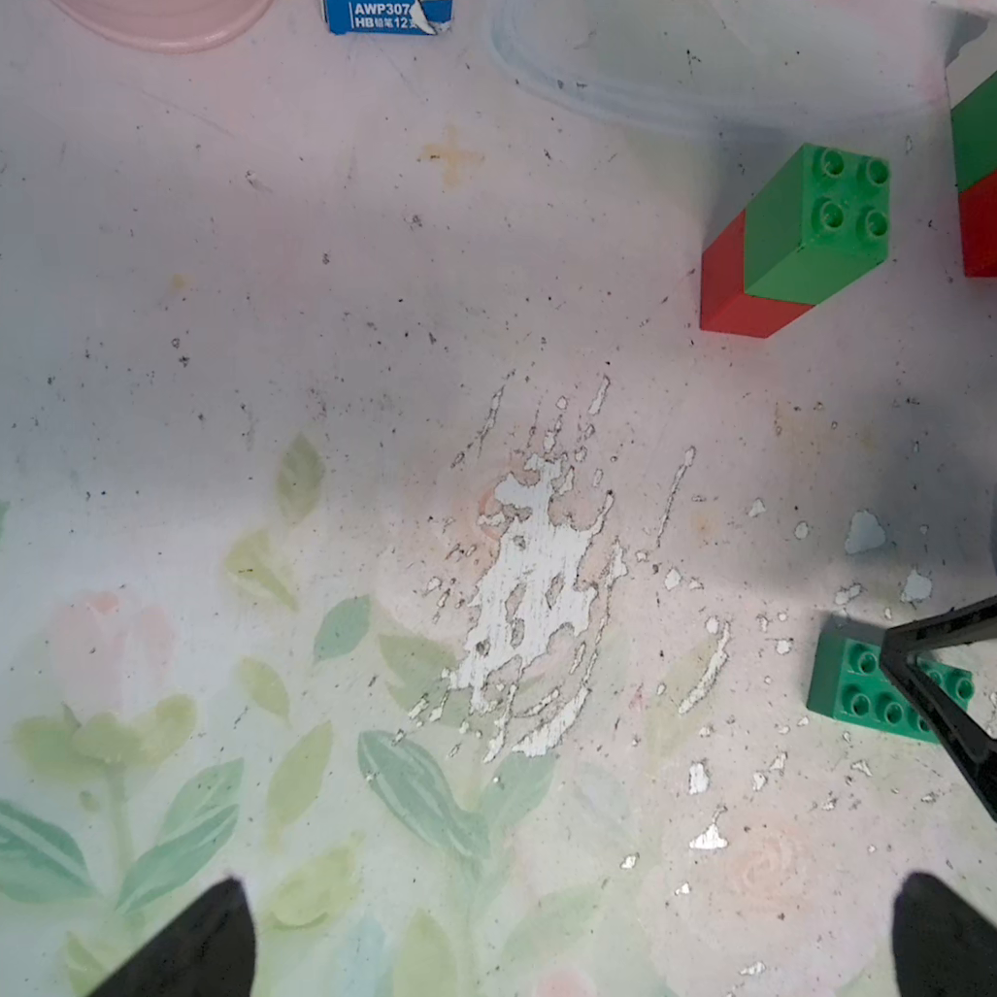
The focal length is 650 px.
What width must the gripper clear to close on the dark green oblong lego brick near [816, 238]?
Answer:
4.8 cm
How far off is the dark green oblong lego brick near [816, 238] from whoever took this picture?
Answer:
21.2 cm
